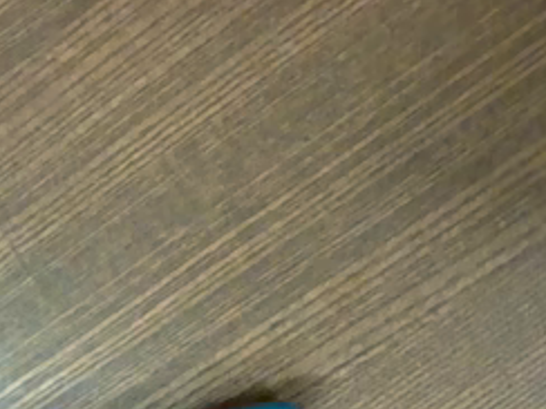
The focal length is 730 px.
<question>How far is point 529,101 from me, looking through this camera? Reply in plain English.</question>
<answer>In camera coordinates, point 529,101 has a depth of 23.4cm.</answer>
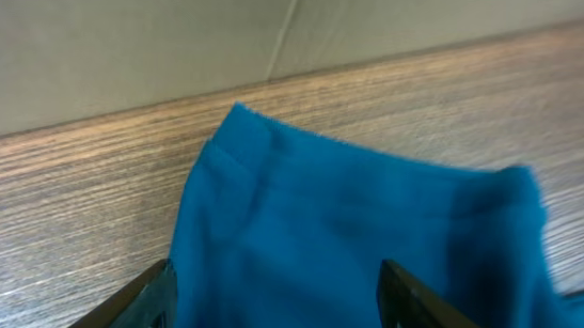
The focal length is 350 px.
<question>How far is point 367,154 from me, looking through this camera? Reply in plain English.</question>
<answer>In camera coordinates, point 367,154 has a depth of 17.2cm.</answer>
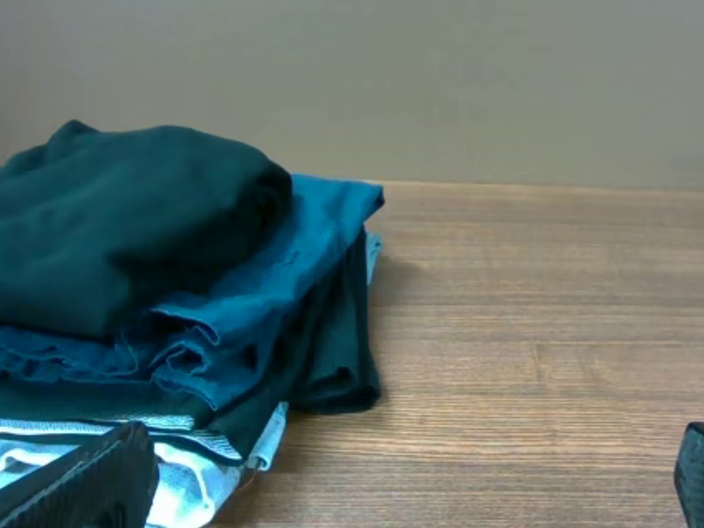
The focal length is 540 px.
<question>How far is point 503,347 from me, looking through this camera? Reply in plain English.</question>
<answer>In camera coordinates, point 503,347 has a depth of 36.4cm.</answer>
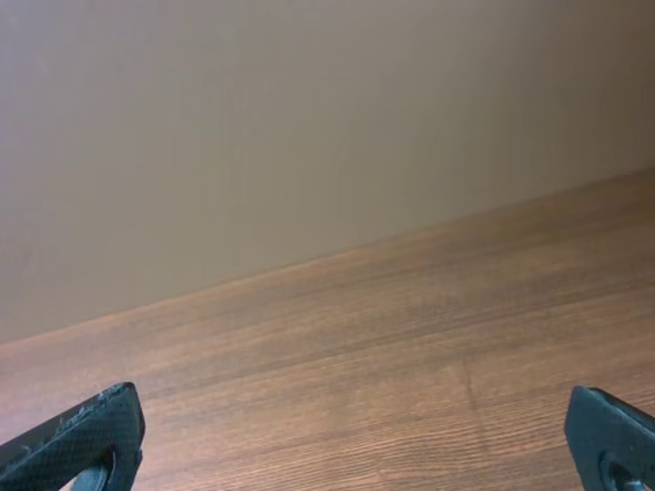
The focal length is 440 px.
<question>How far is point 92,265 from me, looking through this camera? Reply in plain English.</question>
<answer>In camera coordinates, point 92,265 has a depth of 64.6cm.</answer>
